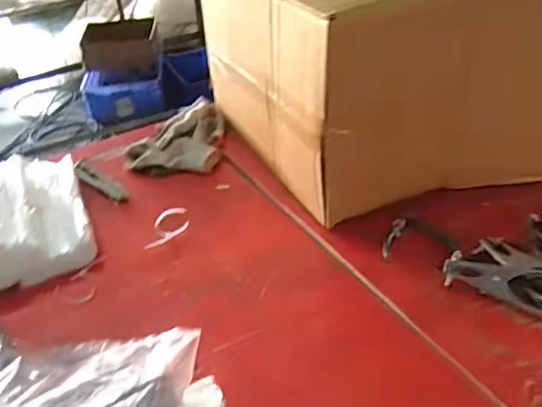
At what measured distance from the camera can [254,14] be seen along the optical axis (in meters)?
0.806

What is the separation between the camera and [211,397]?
23.91 inches

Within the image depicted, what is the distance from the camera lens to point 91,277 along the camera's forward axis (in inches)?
30.33

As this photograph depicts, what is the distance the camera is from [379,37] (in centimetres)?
71.3

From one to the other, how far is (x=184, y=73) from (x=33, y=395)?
2.229 m

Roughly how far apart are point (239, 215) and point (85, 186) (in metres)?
0.270

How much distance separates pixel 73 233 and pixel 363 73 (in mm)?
460

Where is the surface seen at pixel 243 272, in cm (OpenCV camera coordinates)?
(-3.8, 9.5, 77.0)

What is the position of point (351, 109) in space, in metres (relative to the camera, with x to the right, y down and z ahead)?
(0.102, -0.122, 0.743)

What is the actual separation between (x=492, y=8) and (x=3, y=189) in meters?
0.731

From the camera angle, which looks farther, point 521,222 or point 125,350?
point 521,222

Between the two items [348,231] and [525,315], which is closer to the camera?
[525,315]

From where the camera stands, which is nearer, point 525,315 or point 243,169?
point 525,315

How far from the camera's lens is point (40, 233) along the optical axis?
77.3 centimetres

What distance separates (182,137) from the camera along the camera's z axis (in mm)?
987

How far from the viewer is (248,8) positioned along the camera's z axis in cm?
82.4

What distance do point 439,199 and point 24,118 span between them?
7.463ft

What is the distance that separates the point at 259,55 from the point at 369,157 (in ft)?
0.754

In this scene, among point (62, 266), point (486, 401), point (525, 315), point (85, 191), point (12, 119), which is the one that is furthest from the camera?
point (12, 119)

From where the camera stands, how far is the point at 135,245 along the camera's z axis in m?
0.813

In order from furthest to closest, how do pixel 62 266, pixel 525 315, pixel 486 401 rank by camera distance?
pixel 62 266, pixel 525 315, pixel 486 401

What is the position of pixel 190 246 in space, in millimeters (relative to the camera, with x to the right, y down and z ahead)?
(-119, 64, 816)

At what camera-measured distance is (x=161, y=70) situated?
2.609 m
